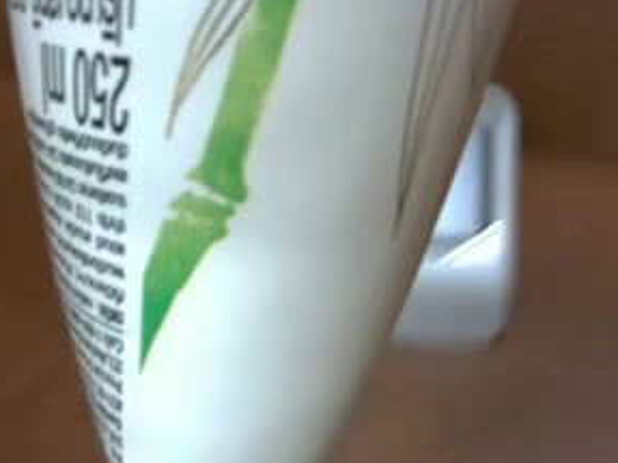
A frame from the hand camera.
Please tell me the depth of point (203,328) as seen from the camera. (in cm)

6.2 cm

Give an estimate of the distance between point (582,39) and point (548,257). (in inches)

4.9 in

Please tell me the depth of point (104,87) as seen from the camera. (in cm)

5.9 cm

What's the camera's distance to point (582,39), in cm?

41.3 cm

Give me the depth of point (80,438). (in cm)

40.1 cm

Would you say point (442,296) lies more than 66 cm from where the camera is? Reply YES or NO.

NO

